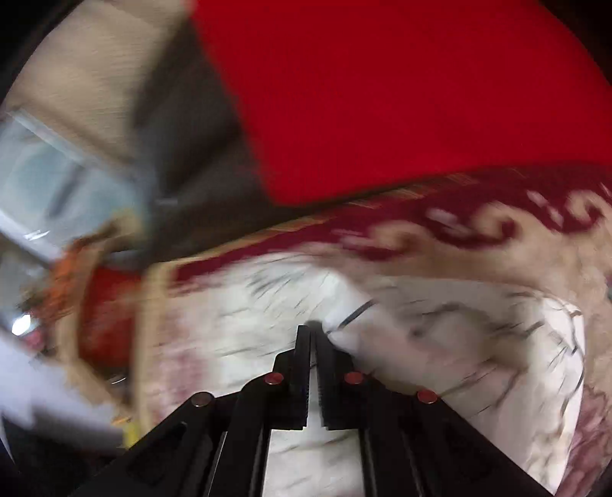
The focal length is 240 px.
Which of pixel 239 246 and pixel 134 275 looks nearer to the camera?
pixel 239 246

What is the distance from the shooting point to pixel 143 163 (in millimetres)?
586

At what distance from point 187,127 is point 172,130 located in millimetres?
72

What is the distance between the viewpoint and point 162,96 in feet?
1.260

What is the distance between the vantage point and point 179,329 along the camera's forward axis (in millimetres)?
486

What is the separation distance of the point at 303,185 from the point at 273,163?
65mm

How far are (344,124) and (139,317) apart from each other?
0.775 metres

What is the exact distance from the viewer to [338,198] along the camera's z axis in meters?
0.338

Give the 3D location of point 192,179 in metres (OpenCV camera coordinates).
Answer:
(-0.295, -0.229, 0.521)

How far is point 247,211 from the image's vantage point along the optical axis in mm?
443

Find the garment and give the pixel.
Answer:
(440, 344)

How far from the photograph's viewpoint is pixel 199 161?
0.476 metres

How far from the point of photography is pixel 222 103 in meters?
0.349

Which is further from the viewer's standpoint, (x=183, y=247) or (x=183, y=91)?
(x=183, y=247)

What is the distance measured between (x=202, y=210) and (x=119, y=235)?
0.398 m

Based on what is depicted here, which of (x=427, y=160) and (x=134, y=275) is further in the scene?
(x=134, y=275)

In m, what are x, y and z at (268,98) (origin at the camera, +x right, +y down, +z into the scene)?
(-0.060, -0.258, 0.285)

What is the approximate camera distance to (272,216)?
42.0 cm
